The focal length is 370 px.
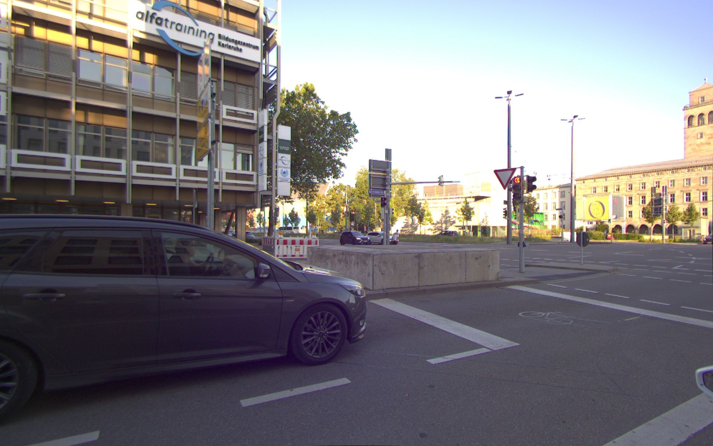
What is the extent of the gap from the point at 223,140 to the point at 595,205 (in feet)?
239

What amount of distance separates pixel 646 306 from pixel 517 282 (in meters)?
2.75

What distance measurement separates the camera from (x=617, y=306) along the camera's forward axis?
6.84 meters

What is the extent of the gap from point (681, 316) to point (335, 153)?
31.7 metres

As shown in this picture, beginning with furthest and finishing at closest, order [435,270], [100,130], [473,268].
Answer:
[100,130] > [473,268] > [435,270]

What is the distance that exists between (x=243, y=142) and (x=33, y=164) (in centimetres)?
1130

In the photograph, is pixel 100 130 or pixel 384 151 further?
pixel 384 151

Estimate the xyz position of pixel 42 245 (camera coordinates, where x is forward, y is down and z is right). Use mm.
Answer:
(2843, 149, -2460)

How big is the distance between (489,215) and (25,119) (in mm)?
74428

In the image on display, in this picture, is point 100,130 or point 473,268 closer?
point 473,268

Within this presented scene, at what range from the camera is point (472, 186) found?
7769cm

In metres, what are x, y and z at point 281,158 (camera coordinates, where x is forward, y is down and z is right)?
(27.70, -4.86, -5.89)

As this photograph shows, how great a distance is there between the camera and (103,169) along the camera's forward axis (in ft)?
65.9

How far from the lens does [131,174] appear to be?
21767 mm

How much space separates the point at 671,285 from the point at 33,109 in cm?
2804

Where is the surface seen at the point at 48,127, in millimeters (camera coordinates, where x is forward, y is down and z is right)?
(22186, -5712, -18846)

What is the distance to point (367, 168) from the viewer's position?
90.9 ft

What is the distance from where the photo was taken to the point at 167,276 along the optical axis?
369 centimetres

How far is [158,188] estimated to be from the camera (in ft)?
74.0

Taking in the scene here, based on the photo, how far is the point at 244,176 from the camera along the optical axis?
1005 inches

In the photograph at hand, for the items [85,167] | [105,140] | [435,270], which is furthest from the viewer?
[105,140]

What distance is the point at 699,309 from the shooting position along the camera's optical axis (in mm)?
6665

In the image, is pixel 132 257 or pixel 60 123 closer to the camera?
pixel 132 257
